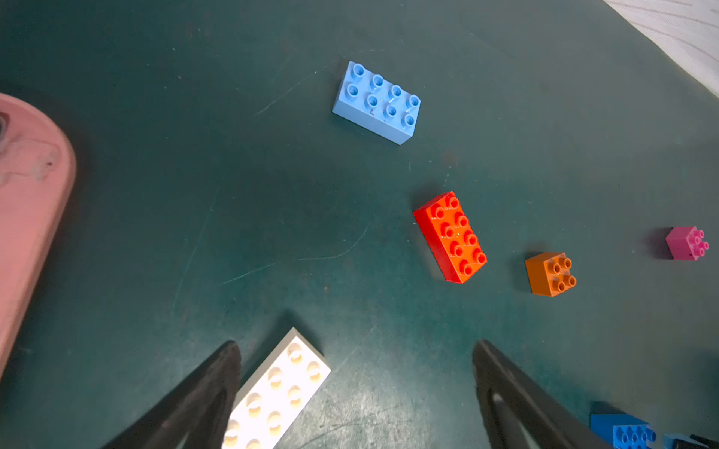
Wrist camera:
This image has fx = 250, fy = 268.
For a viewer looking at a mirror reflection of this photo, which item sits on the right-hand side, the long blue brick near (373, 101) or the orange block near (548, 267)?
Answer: The long blue brick.
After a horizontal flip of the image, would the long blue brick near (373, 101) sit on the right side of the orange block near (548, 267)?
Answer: Yes.
